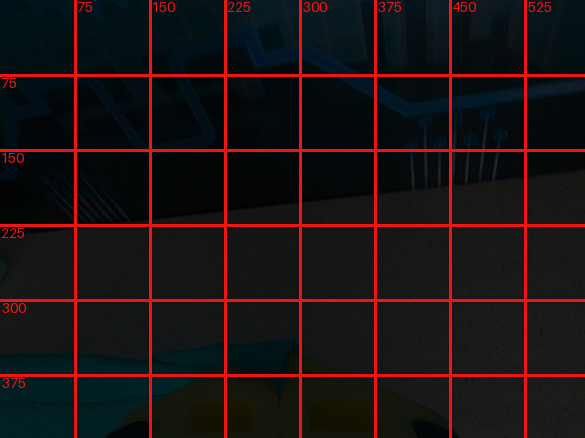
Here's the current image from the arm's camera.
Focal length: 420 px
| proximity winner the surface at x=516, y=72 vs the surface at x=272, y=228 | the surface at x=516, y=72 |
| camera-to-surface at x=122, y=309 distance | 638 millimeters |
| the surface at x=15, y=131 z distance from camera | 605 millimeters |
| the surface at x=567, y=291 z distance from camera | 493 millimeters |
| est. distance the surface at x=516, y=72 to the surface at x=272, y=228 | 381 millimeters |
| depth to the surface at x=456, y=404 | 451 millimeters |
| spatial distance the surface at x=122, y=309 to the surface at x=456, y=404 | 480 millimeters |
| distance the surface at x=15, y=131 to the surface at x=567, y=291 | 771 millimeters |
